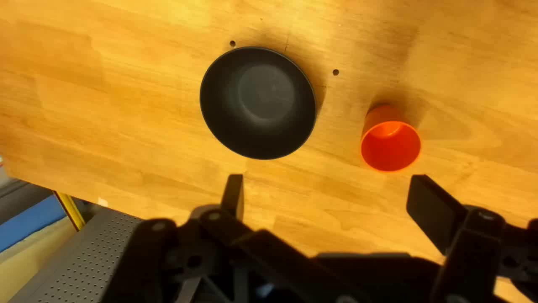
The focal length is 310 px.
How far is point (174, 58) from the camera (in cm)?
50.9
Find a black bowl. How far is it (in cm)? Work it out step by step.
Position in the image: (257, 91)
Edge pixels: (200, 103), (315, 103)
Size in pixels = 315 − 200 = 115 px
Physical size ≈ 17.6 cm
Depth = focal length × physical size ÷ size in pixels = 310 × 17.6 ÷ 115 = 47.4 cm
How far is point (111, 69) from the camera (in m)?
0.548
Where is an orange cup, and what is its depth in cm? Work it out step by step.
Position in the image: (391, 144)
Edge pixels: (365, 118), (408, 165)
Size in pixels = √((408 − 365)² + (165 − 118)²) = 64 px
Physical size ≈ 8.9 cm
Depth = focal length × physical size ÷ size in pixels = 310 × 8.9 ÷ 64 = 43.1 cm
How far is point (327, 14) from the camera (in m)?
0.421
